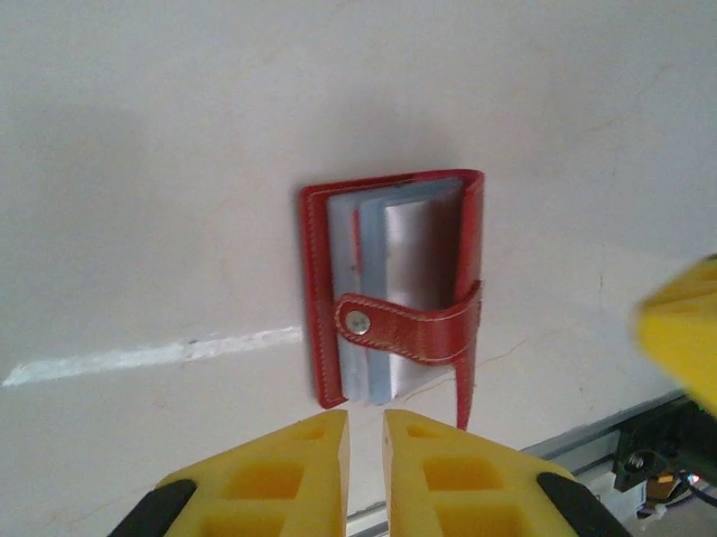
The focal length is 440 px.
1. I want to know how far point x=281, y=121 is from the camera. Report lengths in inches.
6.7
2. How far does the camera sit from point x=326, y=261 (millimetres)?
187
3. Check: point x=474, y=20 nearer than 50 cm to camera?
Yes
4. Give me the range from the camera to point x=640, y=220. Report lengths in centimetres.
31.5
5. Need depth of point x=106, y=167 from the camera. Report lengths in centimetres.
14.4
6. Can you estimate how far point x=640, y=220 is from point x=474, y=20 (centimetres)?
20.4
